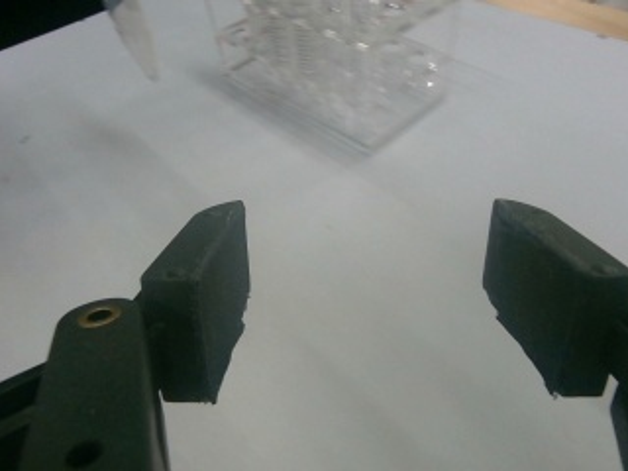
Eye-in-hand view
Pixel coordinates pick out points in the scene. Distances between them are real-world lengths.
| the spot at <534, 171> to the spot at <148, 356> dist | 24.1 centimetres |
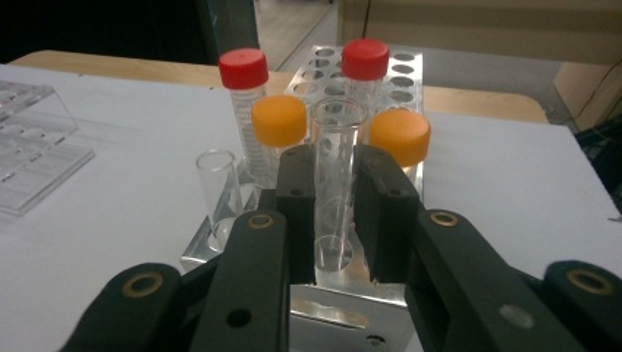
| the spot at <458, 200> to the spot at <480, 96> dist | 22.5 centimetres |
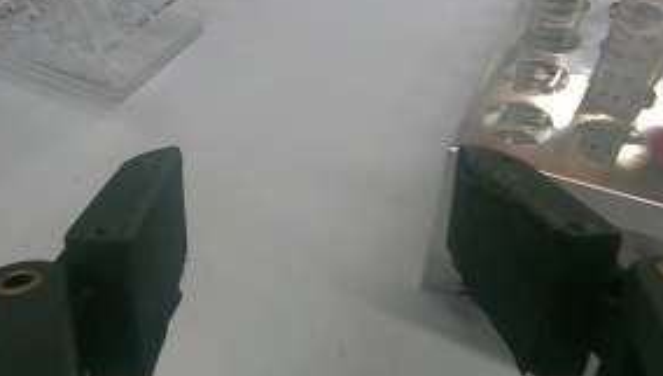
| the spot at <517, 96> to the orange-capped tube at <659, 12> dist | 4.0 centimetres |
